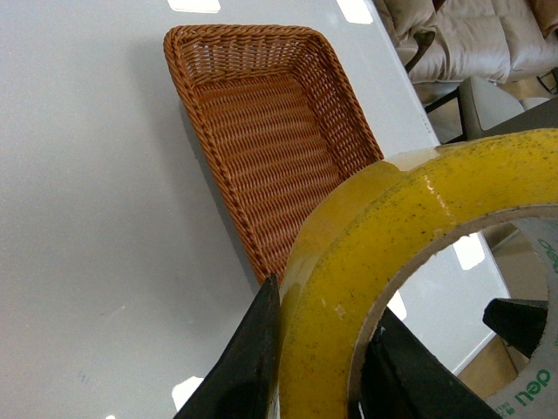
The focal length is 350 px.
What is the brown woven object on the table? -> It is a rectangular basket.
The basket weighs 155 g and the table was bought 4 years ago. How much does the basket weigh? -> 155 g
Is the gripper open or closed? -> The gripper is open, with its fingers apart around the ring it is holding.
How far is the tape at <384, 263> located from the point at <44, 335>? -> 320 mm
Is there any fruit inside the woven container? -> No, the woven container is empty.
